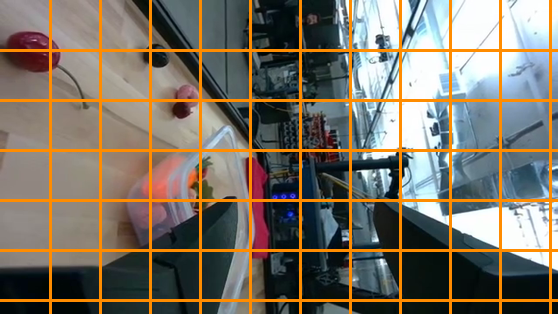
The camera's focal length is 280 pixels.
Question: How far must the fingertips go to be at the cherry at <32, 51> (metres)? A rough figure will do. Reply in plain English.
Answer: About 0.19m straight-line.

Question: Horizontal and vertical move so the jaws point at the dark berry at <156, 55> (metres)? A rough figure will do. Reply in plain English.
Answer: Approximately 0.15m left and 0.06m up.

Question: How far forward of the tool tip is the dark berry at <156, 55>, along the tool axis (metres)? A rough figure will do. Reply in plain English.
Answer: The dark berry at <156, 55> is 0.23m ahead.

